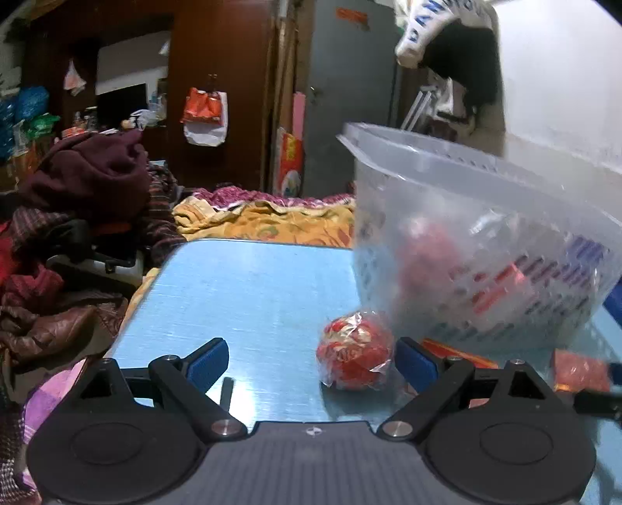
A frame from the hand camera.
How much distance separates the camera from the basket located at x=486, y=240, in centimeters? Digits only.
12.4

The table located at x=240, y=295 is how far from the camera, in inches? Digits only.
8.6

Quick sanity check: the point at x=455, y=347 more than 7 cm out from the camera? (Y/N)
Y

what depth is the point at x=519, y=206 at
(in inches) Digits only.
4.2

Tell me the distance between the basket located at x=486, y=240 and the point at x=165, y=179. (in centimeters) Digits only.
91.8

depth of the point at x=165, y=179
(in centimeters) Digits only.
80.3

